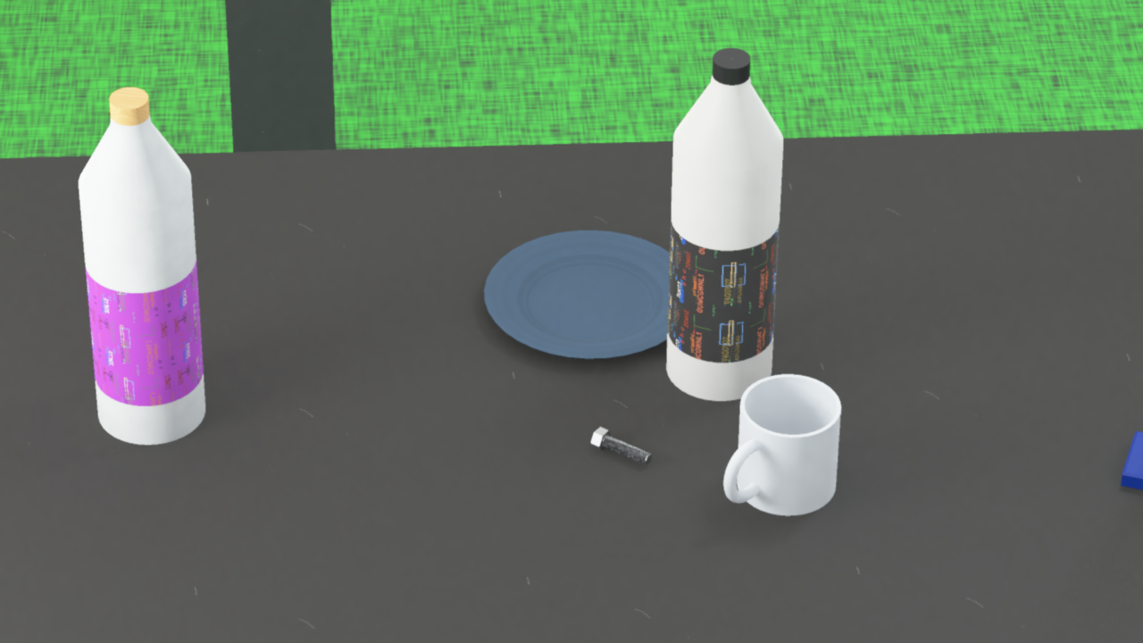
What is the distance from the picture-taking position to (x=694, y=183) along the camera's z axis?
306.9 centimetres

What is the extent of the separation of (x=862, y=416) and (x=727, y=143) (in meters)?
0.28

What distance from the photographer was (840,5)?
5.15 meters

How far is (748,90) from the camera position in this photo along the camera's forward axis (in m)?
3.05

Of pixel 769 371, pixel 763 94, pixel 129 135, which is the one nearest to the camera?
pixel 129 135

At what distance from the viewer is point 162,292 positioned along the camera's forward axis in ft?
10.01

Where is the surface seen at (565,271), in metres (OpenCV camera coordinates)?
(-0.005, -0.044, 3.325)

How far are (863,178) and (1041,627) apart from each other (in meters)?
0.60

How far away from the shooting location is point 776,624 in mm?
2973

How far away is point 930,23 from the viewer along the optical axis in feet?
16.79

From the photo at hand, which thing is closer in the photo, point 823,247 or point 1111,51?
point 823,247

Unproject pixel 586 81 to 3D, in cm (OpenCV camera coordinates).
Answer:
(1.9, -31.1, 500.1)

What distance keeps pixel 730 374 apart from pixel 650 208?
279 mm

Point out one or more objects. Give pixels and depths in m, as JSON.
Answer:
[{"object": "mug", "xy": [786, 446], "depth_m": 3.033}, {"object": "bottle", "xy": [724, 237], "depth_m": 3.089}]

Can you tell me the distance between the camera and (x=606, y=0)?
16.915ft

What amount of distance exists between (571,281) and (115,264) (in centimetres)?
45.7

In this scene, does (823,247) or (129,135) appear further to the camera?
(823,247)

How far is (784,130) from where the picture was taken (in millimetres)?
4917
